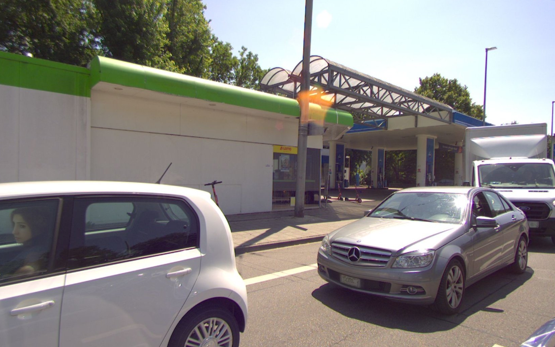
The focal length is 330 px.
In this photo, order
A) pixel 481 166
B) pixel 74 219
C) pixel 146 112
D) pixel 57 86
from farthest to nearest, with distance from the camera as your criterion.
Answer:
pixel 481 166 > pixel 146 112 > pixel 57 86 > pixel 74 219

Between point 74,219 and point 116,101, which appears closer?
point 74,219

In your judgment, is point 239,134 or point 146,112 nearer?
point 146,112

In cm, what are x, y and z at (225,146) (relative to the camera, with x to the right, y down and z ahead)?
(-171, -86, 1095)

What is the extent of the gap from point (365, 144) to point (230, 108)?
2871cm

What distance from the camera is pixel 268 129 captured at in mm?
12083

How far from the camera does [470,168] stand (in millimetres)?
11345

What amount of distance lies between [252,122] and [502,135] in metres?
7.92

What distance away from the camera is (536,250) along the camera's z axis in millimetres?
7580

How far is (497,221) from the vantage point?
4484 millimetres

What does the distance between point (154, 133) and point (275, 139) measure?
179 inches

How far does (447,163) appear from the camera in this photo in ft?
162

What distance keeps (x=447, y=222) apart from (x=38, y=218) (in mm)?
4539

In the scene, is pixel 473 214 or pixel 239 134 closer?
pixel 473 214

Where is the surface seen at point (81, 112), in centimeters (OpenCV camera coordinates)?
(-473, -140, 790)

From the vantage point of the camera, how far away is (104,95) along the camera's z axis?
842 cm

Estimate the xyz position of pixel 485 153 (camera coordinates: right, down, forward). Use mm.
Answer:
(6437, -610, 10702)

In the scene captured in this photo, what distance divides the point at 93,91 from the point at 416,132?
23.9 metres

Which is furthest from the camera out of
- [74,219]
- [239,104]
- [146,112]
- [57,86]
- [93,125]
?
[239,104]

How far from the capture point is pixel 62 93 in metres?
7.61

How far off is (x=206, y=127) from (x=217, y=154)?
35.6 inches

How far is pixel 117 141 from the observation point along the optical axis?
8692 mm

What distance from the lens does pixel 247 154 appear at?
11.5 metres
